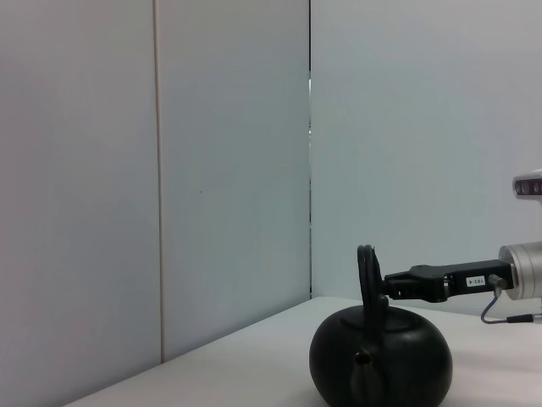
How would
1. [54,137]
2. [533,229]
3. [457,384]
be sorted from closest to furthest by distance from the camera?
[54,137], [457,384], [533,229]

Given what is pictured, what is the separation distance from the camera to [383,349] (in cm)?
42.5

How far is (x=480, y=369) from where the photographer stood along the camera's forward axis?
1.958 ft

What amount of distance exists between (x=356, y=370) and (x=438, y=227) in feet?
1.592

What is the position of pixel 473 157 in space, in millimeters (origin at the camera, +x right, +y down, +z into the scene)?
(326, -76, 812)

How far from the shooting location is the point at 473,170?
32.05 inches

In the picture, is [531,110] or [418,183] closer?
[531,110]

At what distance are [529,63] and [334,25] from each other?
1.059 feet

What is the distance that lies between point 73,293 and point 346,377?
28.4 cm

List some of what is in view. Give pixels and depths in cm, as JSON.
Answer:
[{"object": "teapot", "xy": [381, 365], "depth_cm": 41.7}]

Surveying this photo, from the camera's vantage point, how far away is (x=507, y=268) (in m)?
0.498

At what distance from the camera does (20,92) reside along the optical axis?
1.549 ft

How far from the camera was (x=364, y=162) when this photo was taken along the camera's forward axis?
2.968ft

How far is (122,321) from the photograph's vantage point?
0.582 m

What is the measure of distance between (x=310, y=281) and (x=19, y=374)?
1.908ft

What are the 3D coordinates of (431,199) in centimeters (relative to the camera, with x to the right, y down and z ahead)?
(27.3, -1.0, 85.1)

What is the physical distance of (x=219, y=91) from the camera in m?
0.716

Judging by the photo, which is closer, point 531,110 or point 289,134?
point 531,110
